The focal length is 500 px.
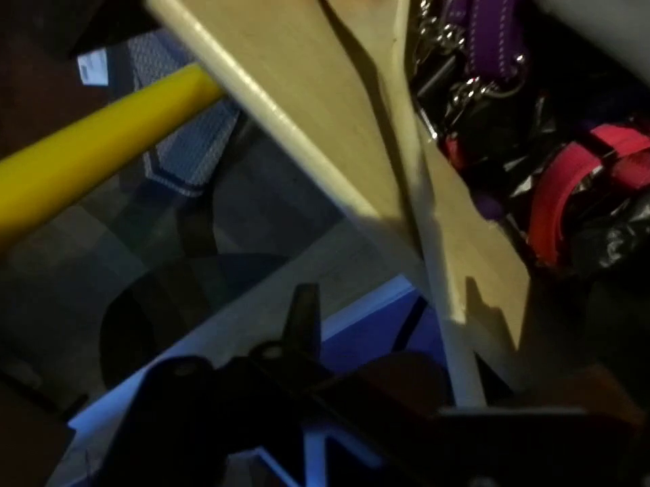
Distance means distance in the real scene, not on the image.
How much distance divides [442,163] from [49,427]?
6.655ft

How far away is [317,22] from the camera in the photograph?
270mm

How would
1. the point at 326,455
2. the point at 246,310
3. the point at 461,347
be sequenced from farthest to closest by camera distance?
the point at 246,310, the point at 461,347, the point at 326,455

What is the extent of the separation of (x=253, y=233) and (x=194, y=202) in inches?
7.08

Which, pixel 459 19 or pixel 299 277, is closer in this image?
pixel 459 19

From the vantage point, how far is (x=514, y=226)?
0.314 m

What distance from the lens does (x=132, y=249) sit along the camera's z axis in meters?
1.561

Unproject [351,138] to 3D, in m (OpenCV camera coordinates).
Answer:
(0.012, -0.048, 0.228)

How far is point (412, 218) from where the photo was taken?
0.229 m

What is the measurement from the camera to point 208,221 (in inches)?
56.15

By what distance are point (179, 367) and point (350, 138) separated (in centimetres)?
14.7

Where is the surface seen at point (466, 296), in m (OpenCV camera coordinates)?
(0.066, 0.025, 0.229)

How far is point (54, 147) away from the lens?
19.12 inches

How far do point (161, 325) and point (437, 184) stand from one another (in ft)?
5.278

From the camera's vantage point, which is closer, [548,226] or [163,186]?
[548,226]

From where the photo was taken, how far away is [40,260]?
1685 millimetres

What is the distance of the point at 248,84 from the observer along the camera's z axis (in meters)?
0.192

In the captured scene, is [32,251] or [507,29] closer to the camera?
[507,29]

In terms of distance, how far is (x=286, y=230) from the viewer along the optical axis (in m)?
1.375

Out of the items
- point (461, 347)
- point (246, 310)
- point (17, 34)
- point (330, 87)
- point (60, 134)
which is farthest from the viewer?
point (246, 310)

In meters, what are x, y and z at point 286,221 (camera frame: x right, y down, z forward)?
(-0.102, -0.059, 1.358)

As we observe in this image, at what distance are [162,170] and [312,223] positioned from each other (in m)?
0.411

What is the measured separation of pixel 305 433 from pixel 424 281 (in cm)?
13.2
